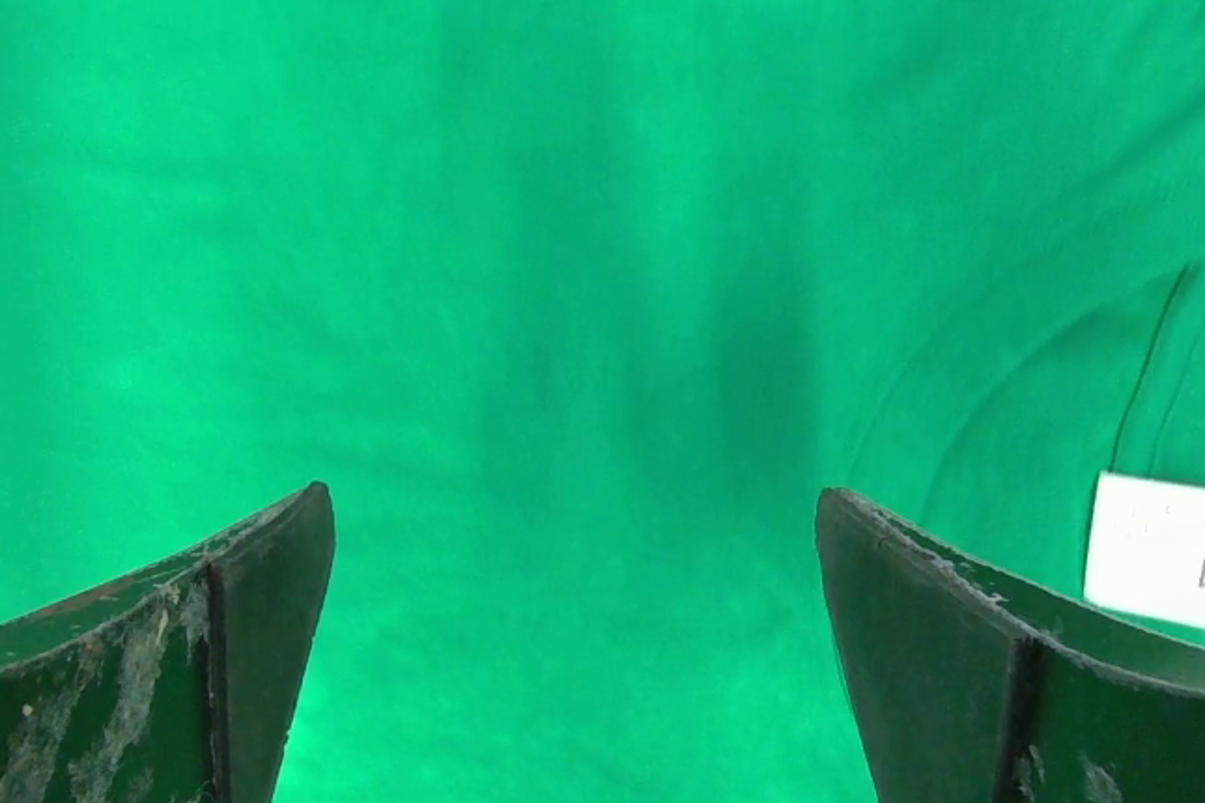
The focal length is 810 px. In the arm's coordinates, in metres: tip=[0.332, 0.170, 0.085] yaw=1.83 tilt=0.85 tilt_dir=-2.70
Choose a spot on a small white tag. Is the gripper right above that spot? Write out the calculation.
Small white tag: at (1162, 538)
Where the gripper would land: (626, 463)
Gap right in the image ≈ 0.131 m
Gap up in the image ≈ -0.015 m
Image right, in the arm's axes = (cos(yaw), sin(yaw)) = (cos(1.83), sin(1.83)) = (-0.256, 0.967)
Image up, in the arm's axes = (-sin(yaw), cos(yaw)) = (-0.967, -0.256)
Move = gap right · image right + gap up · image up = 0.131 · (-0.256, 0.967) + (-0.015) · (-0.967, -0.256) = (-0.019, 0.131) m
Target = tip + move = (0.332, 0.170) + (-0.019, 0.131) = (0.313, 0.301) m
Length of the move = √((-0.019)² + 0.131²) = 0.132 m
Lined up (within 0.02 m)? 0.132 ≥ 0.02, so no
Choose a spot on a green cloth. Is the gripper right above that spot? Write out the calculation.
Green cloth: at (591, 239)
Where the gripper would land: (626, 463)
Gap right in the image ≈ -0.009 m
Gap up in the image ≈ 0.058 m
Image right, in the arm's axes = (cos(yaw), sin(yaw)) = (cos(1.83), sin(1.83)) = (-0.256, 0.967)
Image up, in the arm's axes = (-sin(yaw), cos(yaw)) = (-0.967, -0.256)
Move = gap right · image right + gap up · image up = -0.009 · (-0.256, 0.967) + 0.058 · (-0.967, -0.256) = (-0.054, -0.024) m
Target = tip + move = (0.332, 0.170) + (-0.054, -0.024) = (0.278, 0.146) m
Length of the move = √((-0.054)² + (-0.024)²) = 0.059 m
Lined up (within 0.02 m)? 0.059 ≥ 0.02, so no
